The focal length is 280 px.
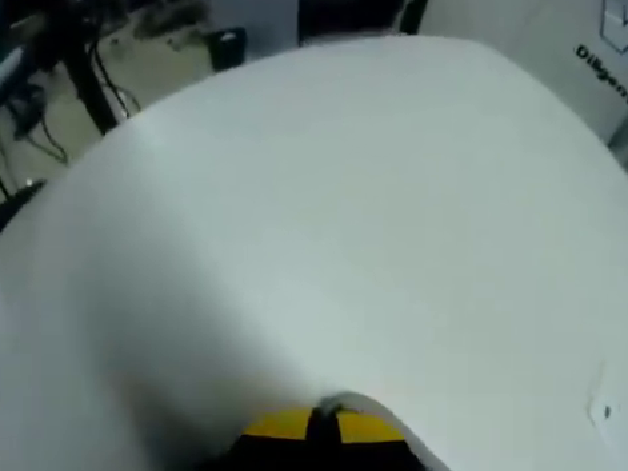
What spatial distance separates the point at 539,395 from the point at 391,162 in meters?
0.19

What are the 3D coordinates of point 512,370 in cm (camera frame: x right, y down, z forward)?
(12.1, 7.5, 12.5)

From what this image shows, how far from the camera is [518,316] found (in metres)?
0.14

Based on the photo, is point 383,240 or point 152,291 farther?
point 383,240

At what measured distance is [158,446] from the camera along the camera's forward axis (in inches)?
3.70

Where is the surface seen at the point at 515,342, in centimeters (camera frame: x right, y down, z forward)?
(12.6, 6.1, 13.4)

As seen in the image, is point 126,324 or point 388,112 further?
point 388,112

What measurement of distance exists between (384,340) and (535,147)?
12.13 inches

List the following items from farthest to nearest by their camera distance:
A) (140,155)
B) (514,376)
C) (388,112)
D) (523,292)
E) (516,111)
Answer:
(516,111) > (388,112) > (140,155) > (523,292) > (514,376)

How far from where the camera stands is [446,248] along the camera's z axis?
163 millimetres

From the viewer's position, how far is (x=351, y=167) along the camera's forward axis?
19.0 centimetres

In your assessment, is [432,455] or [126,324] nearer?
[432,455]

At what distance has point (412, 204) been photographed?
0.18m

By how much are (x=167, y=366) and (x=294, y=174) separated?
0.451 ft

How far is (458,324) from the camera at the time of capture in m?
0.14

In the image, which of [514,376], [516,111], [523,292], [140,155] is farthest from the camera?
[516,111]

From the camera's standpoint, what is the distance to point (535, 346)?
133mm

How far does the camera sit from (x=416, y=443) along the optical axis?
0.10 metres

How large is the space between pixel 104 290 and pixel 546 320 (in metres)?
0.29

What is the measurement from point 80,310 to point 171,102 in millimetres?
203

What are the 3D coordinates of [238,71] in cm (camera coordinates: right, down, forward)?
(-8.0, -18.1, 26.1)

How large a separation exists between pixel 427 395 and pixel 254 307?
3.95 inches

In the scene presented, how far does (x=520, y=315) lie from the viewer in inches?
5.63
